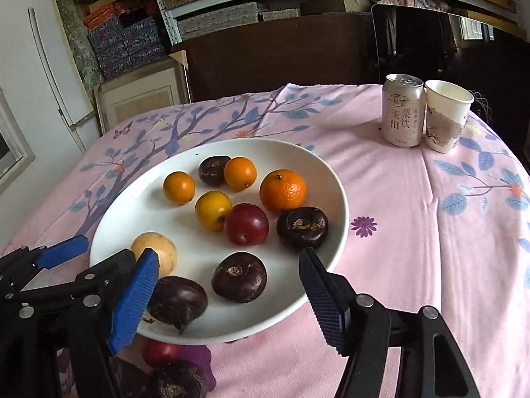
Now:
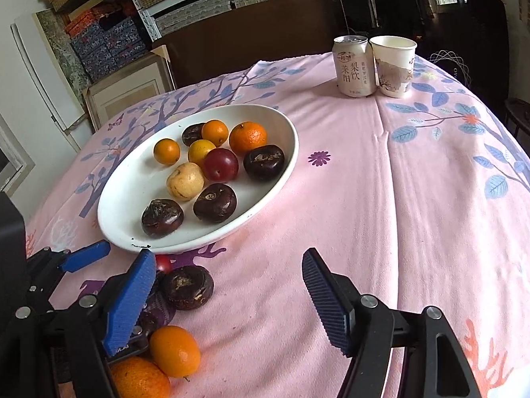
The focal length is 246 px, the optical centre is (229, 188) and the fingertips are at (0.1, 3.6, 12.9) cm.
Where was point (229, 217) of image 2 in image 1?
[255, 299]
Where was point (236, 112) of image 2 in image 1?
[268, 150]
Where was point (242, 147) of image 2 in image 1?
[276, 204]
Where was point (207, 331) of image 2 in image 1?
out of view
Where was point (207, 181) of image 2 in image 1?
[230, 244]
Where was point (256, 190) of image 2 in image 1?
[290, 262]
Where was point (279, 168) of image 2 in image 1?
[322, 240]
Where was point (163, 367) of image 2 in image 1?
out of view
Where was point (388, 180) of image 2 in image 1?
[436, 265]
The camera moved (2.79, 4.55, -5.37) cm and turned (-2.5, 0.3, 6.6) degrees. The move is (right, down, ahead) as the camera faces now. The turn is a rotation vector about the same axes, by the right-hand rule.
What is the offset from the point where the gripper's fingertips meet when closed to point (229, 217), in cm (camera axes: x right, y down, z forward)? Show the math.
Same point in image 1: (255, 299)
Lens distortion: too large to triangulate
Depth by eye ≈ 23.3 cm
Right of the camera = (x − centre x) × depth ÷ focal length = (229 − 229) × 23.3 ÷ 246 = 0.0 cm
Down from the camera = (y − centre y) × depth ÷ focal length = (217 − 188) × 23.3 ÷ 246 = 2.7 cm
Offset = (right, down, depth) − fingertips = (0.0, 2.7, 23.3) − (0.1, 3.6, 12.9) = (-0.1, -0.9, 10.4) cm
Between the fingers? no
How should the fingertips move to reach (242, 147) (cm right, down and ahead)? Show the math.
Same point in image 1: (276, 204)
Lens distortion: small
Without the rotation = (276, 204) rotated by (2.5, -0.3, -6.6) degrees = (276, 188)
Disparity in y = 188 − 147 = 41 px
Pixels from centre = 188 − 188 = 0 px
Depth = (focal length × move down − pixels from centre × move ahead) ÷ disparity = (246 × 4.55 − 0 × (-5.37)) ÷ 41 = (1119.3 − 0) ÷ 41 = 1119.3 ÷ 41 = 27.3 cm
Right of the camera = (x − centre x) × depth ÷ focal length = (242 − 229) × 27.3 ÷ 246 = 1.4 cm
Down from the camera = (y − centre y) × depth ÷ focal length = (147 − 188) × 27.3 ÷ 246 = -4.5 cm
Offset = (right, down, depth) − fingertips = (1.4, -4.5, 27.3) − (0.1, 3.6, 12.9) = (1.3, -8.1, 14.4) cm
Between the fingers? no
